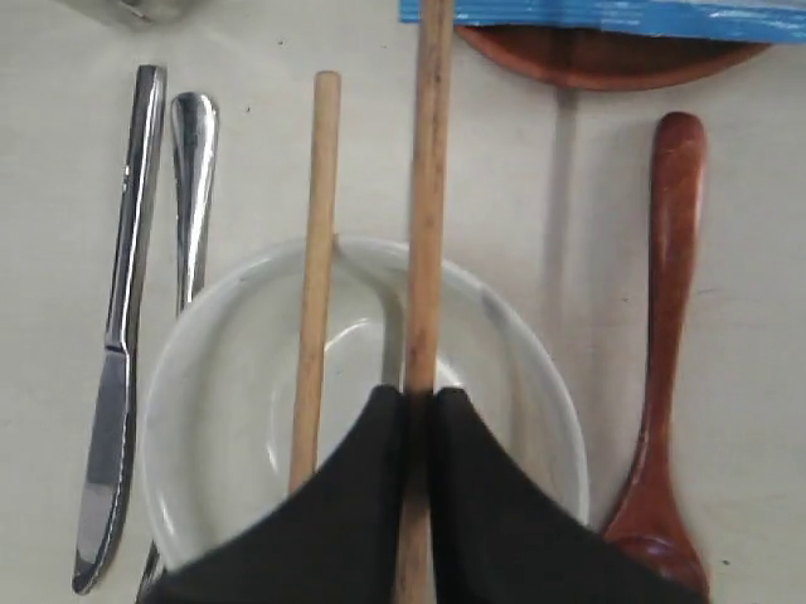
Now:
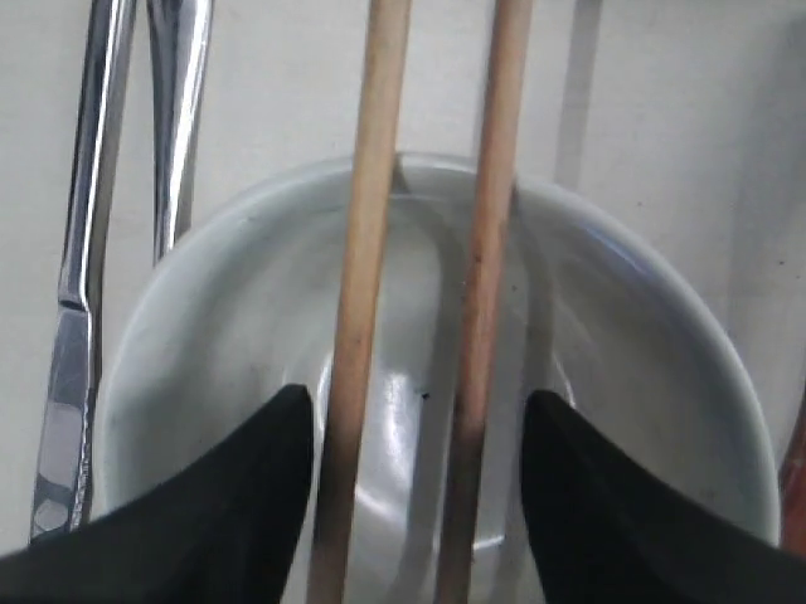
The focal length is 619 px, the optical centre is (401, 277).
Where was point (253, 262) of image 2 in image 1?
[246, 310]
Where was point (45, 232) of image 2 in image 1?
[95, 294]
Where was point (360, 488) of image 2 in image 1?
hidden
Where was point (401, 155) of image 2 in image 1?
[337, 235]
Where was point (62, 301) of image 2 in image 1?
[107, 346]
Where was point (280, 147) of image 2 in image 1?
[268, 227]
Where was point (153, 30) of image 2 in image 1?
[176, 147]
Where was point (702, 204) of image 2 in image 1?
[563, 260]
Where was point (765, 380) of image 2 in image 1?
[616, 385]
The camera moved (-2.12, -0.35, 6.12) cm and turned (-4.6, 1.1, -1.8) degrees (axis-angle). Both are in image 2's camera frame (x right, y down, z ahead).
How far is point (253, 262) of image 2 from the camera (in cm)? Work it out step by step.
Same point in image 1: (246, 310)
Lens distortion: small
Without the rotation = (246, 310) rotated by (4.6, -1.1, 1.8) degrees = (233, 255)
Parallax in x = 233 - 253 = -20 px
Pixels from centre = 233 - 401 = -168 px
Depth = (focal length * move right - pixels from centre * move ahead) / parallax = (619 * (-2.12) - (-168) * 6.12) / (-20) = (-1312.28 - (-1028.16)) / (-20) = -284.12 / (-20) = 14.2 cm
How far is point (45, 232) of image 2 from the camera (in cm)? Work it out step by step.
Same point in image 1: (95, 294)
Lens distortion: small
Without the rotation = (95, 294) rotated by (4.6, -1.1, 1.8) degrees = (80, 234)
Parallax in x = 80 - 45 = 35 px
Pixels from centre = 80 - 401 = -321 px
Depth = (focal length * move right - pixels from centre * move ahead) / parallax = (619 * (-2.12) - (-321) * 6.12) / 35 = (-1312.28 - (-1964.52)) / 35 = 652.24 / 35 = 18.6 cm
